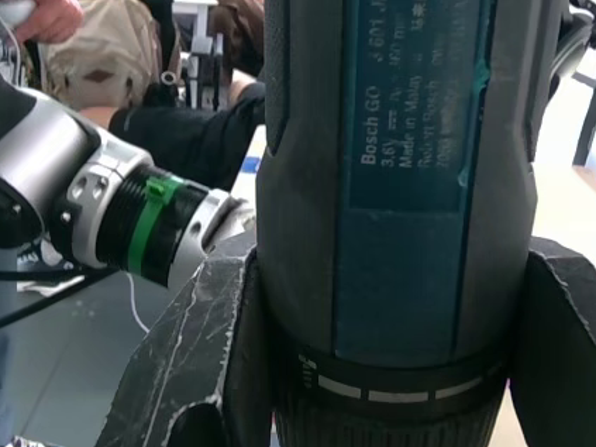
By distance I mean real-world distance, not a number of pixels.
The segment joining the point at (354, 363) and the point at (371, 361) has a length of 0.2 cm.
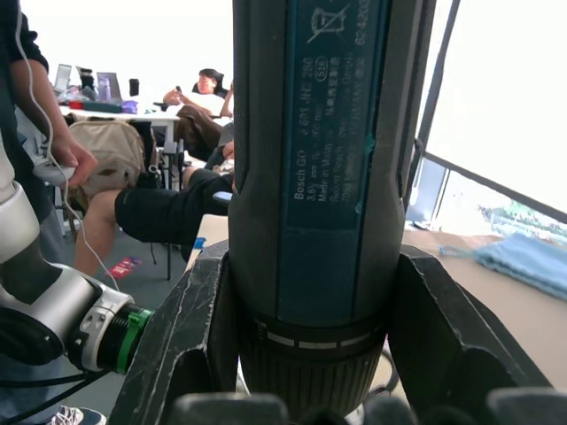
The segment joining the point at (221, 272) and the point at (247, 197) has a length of 1.9 cm.
